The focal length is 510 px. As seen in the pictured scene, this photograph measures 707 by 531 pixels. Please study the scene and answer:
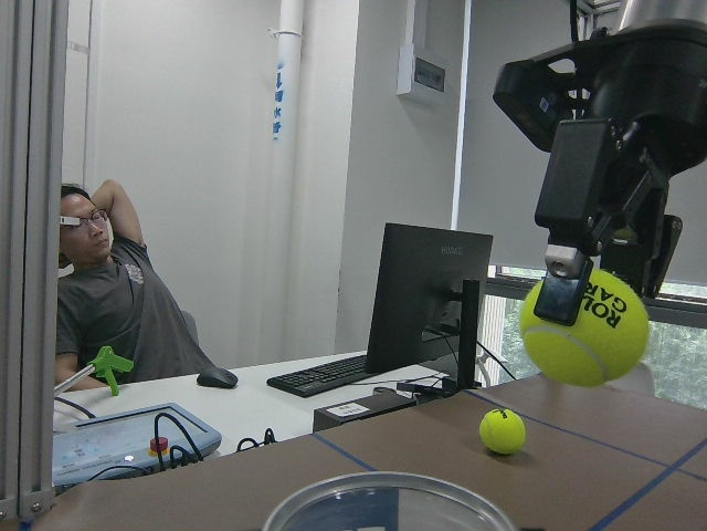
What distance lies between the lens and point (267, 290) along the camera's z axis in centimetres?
270.0

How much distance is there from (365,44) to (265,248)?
1.12 meters

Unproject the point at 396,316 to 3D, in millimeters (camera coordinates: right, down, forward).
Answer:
(91, 105, 1098)

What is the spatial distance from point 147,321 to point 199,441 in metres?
0.75

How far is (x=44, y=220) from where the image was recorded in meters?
0.53

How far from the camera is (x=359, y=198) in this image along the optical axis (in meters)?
2.52

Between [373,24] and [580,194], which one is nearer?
[580,194]

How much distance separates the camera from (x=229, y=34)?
104.25 inches

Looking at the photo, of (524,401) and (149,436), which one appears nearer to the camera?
(149,436)

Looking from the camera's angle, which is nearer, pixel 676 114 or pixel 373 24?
pixel 676 114

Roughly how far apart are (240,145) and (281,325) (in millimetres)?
992

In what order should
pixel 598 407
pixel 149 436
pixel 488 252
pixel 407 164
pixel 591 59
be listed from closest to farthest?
pixel 591 59 < pixel 149 436 < pixel 598 407 < pixel 488 252 < pixel 407 164

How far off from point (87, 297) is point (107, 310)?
6.6cm

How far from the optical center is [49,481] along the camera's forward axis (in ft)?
1.80

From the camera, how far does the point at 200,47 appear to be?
2.56m

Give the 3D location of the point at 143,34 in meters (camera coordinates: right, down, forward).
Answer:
(-0.981, -1.084, 2.384)

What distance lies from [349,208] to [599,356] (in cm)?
224.3

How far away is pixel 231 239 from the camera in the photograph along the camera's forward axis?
2792 mm

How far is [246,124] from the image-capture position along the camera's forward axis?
276.7 centimetres

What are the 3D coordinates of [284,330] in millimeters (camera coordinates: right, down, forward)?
(-370, 334, 2742)

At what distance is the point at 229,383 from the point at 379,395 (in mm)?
415

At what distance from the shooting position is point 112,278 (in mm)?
1544

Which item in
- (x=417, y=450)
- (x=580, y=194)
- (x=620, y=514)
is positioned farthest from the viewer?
(x=417, y=450)
